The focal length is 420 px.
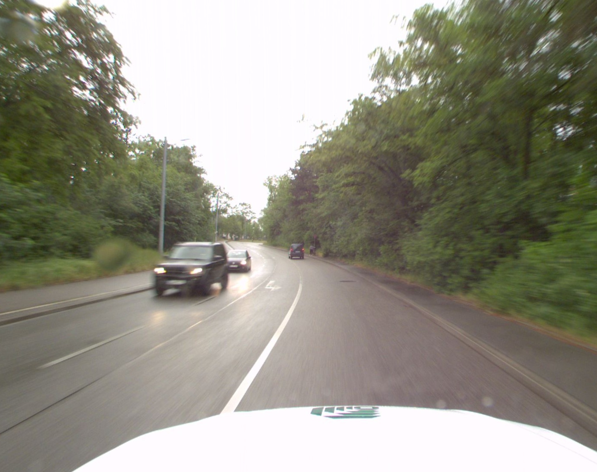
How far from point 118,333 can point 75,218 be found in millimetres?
16943

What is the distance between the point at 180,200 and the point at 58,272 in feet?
74.6

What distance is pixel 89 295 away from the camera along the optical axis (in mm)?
14304

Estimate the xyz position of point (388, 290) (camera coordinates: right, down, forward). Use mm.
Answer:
(3264, 1932, 14591)

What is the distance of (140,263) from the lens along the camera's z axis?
2474cm

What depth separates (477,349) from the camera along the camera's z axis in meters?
5.91

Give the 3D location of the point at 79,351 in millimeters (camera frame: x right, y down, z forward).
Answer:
(-3330, 1768, 6787)

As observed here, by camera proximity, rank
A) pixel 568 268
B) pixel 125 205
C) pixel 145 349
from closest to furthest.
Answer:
pixel 145 349 → pixel 568 268 → pixel 125 205

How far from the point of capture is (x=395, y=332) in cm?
757

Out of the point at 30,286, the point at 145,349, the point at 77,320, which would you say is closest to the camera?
the point at 145,349

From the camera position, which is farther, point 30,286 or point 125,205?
point 125,205

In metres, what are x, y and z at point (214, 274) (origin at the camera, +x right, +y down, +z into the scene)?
(-2.98, 1.39, 15.65)

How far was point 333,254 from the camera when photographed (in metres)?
44.6

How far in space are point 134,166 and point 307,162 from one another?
30.6 metres

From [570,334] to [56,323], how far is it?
10210 millimetres

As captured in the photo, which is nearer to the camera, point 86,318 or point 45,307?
point 86,318

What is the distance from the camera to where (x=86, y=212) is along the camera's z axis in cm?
2686

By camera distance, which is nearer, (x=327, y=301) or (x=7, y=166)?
(x=327, y=301)

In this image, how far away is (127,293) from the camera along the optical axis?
15302 mm

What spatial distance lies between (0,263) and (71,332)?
9.90m

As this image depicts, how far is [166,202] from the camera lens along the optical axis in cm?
3691

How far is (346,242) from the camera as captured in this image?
36589 millimetres

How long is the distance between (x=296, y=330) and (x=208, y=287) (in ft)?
26.1
